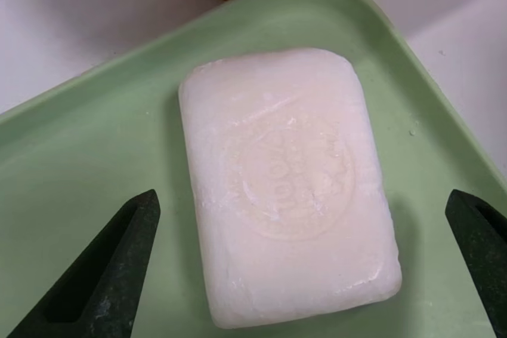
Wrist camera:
Could you tell me whether the white soap bar would fit into a gap 2 centimetres wide? Write 1 for yes and 0 for no.
Answer:
0
Please report the distance between the lens and the green tray. No need to be exact. Don't use digits.
Answer:
Fourteen centimetres.
In the real world, how long is the white soap bar? No need to be exact. Don't use digits.
Answer:
Eight centimetres.
What depth does the camera see the white soap bar at? No need to be exact. Don't use digits.
Answer:
Twelve centimetres.
